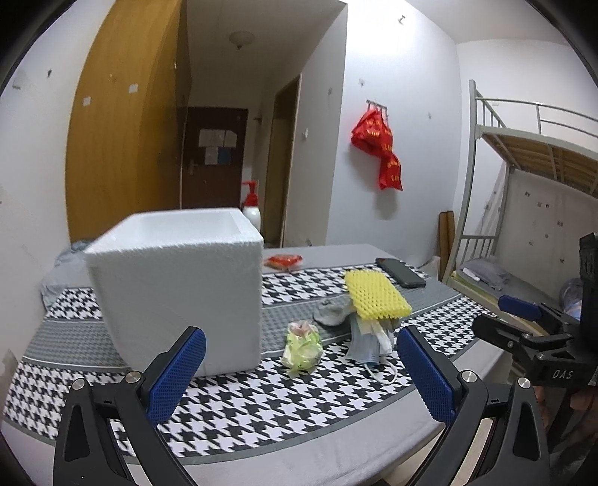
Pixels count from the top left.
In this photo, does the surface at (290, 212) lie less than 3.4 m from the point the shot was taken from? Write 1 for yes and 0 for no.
1
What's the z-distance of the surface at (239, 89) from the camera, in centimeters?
Maybe 301.3 cm.
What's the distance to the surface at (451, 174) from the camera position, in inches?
Estimated at 76.2 in.
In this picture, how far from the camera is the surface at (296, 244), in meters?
About 2.128 m.
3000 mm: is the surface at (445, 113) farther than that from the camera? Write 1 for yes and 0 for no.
0
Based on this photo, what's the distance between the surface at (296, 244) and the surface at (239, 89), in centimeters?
approx 306.8 cm
